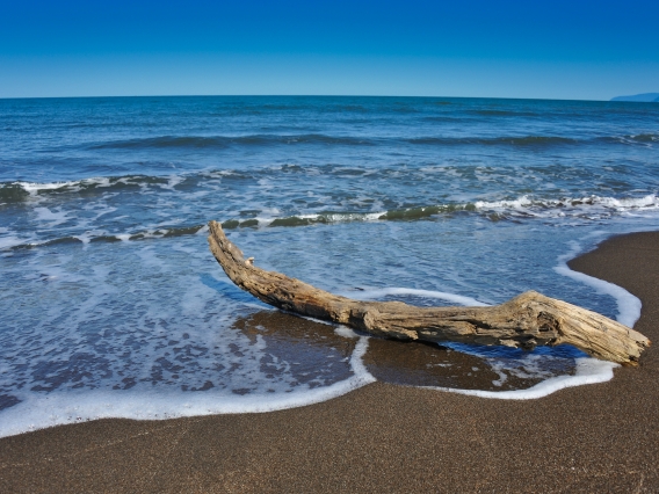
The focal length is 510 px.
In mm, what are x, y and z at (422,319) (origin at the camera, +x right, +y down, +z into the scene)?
(806, 626, 4395)

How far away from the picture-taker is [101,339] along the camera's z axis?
5034mm

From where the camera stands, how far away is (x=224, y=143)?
76.0 feet

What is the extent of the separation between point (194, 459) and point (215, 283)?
145 inches

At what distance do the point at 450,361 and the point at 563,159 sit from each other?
57.5ft

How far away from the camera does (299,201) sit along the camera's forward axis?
11.8 metres

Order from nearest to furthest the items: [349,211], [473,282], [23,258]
[473,282] → [23,258] → [349,211]

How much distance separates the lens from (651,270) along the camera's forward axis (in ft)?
22.4

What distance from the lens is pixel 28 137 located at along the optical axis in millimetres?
24331

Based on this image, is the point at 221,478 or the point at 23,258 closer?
the point at 221,478

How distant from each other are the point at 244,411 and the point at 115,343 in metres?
1.90

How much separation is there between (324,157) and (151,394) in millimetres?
15915

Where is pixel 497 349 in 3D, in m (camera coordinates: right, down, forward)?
(1.51, 0.93, 4.60)

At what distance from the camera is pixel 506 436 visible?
130 inches

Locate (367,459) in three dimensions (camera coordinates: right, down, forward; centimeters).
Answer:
(23, 130, 311)

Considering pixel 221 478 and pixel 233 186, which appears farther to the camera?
pixel 233 186

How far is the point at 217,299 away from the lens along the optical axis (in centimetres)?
611

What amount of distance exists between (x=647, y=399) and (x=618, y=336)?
1.76 ft

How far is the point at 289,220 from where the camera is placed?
1007 cm

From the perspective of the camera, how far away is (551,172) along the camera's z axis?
16.3 metres

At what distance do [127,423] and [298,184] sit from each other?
1071 cm

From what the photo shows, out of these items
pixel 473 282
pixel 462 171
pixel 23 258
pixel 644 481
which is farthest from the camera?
pixel 462 171
